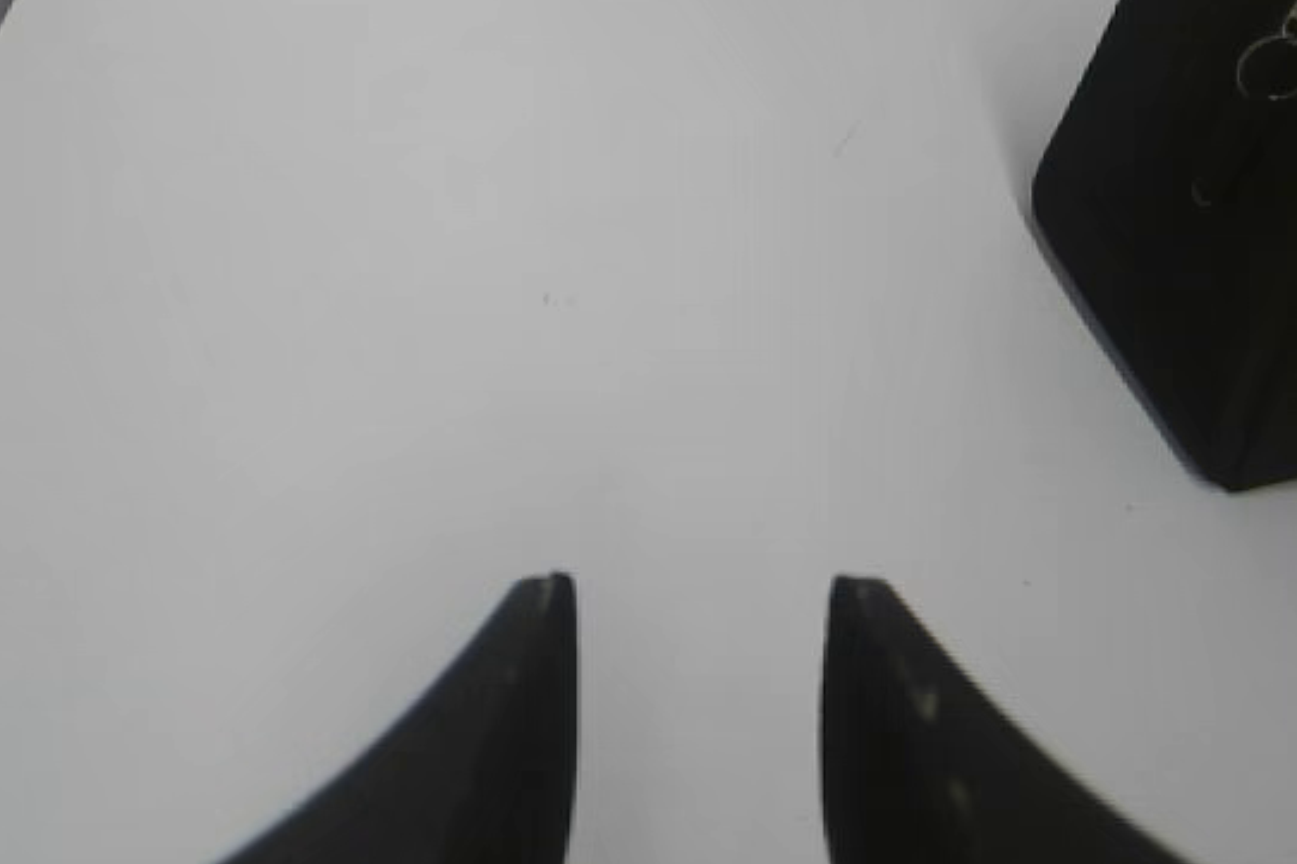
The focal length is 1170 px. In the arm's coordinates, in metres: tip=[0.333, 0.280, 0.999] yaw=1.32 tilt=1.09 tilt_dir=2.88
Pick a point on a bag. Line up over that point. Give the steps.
Bag: at (1235, 202)
Going straight down, the gripper lands: below the picture
Error right in the picture ≈ 0.168 m
Error up in the picture ≈ 0.221 m
Picture right, in the arm's axes = (cos(yaw), sin(yaw)) = (cos(1.32), sin(1.32)) = (0.248, 0.969)
Picture up, in the arm's axes = (-sin(yaw), cos(yaw)) = (-0.969, 0.248)
Move = error right · picture right + error up · picture up = 0.168 · (0.248, 0.969) + 0.221 · (-0.969, 0.248) = (-0.172, 0.218) m
Target = tip + move = (0.333, 0.280) + (-0.172, 0.218) = (0.161, 0.498) m
Distance to move = √((-0.172)² + 0.218²) = 0.278 m
Lined up before moving (within 0.02 m)? 0.278 ≥ 0.02, so no
